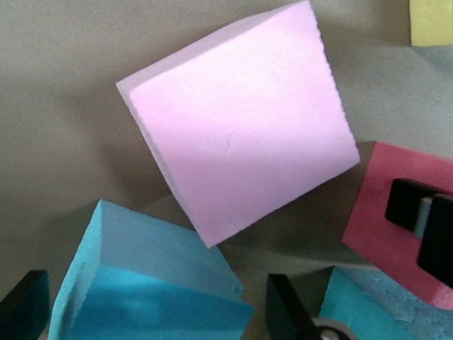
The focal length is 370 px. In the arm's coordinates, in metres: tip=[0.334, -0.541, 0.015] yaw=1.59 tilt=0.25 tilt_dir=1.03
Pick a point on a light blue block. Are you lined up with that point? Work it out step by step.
Light blue block: at (147, 306)
Going straight down, the gripper lands at: (158, 293)
Offset right in the picture: about -0.009 m
Offset up in the picture: about 0.018 m (as if seen from straight overhead; perspective puts the point's pixel below the landing spot)
Picture right, in the arm's axes = (cos(yaw), sin(yaw)) = (cos(1.59), sin(1.59)) = (-0.019, 1.000)
Picture up, in the arm's axes = (-sin(yaw), cos(yaw)) = (-1.000, -0.019)
Move = offset right * picture right + offset up * picture up = -0.009 * (-0.019, 1.000) + 0.018 * (-1.000, -0.019) = (-0.018, -0.009) m
Target = tip + move = (0.334, -0.541) + (-0.018, -0.009) = (0.316, -0.550) m
Distance to move = sqrt((-0.018)^2 + (-0.009)^2) = 0.02012 m
Lined up (within 0.02 m)? 0.02012 >= 0.02, so no
